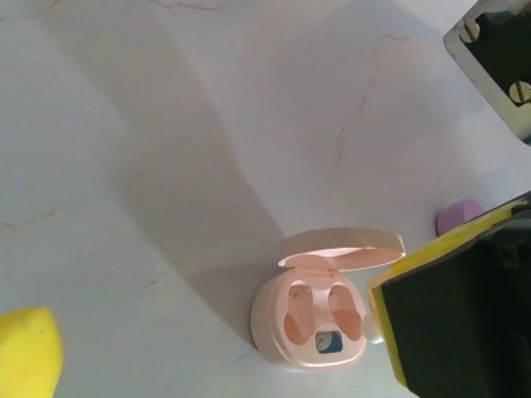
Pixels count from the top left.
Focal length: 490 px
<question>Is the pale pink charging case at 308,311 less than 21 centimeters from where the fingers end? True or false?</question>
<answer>True</answer>
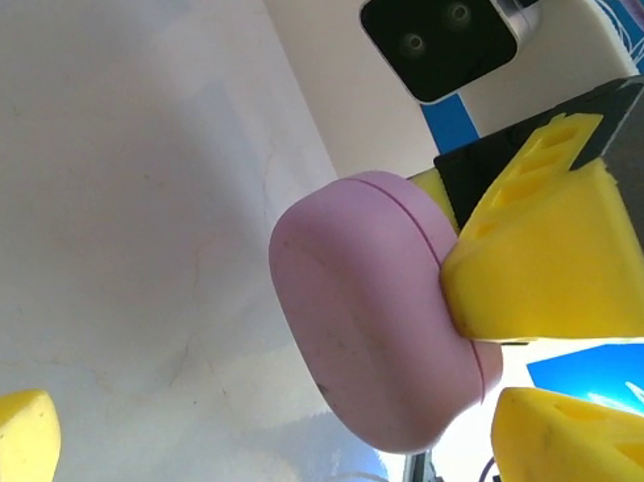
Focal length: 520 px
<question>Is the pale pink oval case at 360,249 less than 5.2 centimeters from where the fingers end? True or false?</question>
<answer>True</answer>
